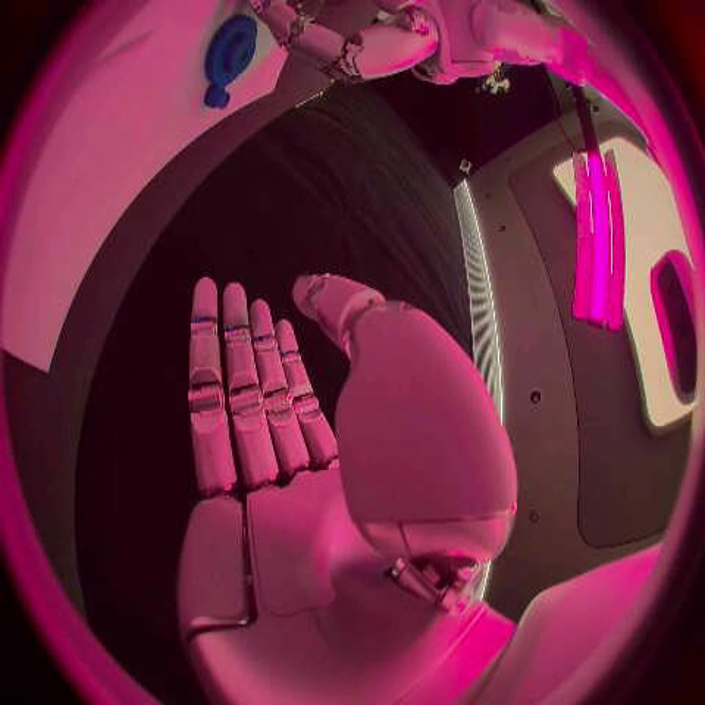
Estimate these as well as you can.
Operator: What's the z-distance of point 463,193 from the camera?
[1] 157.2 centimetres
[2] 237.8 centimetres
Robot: 2
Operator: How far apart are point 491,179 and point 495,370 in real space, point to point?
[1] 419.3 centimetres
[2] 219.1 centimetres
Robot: 2
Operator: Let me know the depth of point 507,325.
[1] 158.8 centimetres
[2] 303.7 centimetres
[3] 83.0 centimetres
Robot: 1
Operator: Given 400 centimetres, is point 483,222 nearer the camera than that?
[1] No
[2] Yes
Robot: 2
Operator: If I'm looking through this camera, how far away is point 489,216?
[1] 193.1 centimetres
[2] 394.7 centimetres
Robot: 1
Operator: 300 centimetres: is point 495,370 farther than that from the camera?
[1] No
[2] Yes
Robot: 1
